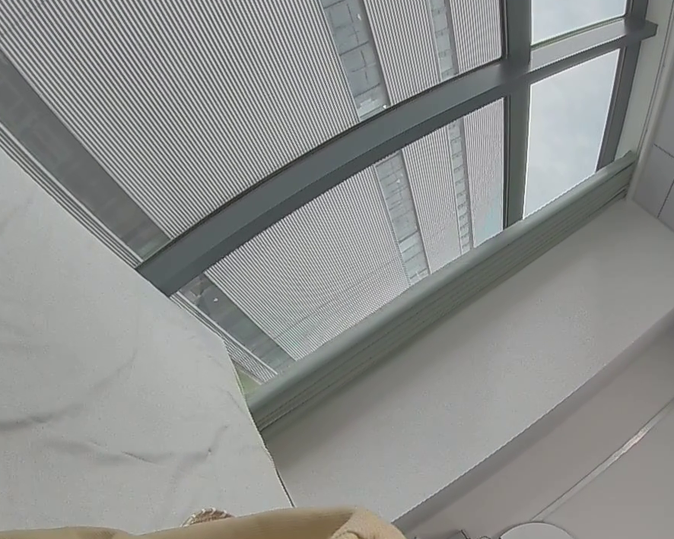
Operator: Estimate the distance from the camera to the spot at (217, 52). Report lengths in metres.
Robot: 1.10 metres
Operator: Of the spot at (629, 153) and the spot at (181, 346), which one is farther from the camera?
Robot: The spot at (629, 153)
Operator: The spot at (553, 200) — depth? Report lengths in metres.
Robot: 2.10 metres
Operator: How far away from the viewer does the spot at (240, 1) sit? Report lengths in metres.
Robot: 1.03 metres
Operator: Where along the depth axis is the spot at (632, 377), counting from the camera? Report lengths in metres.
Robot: 2.22 metres
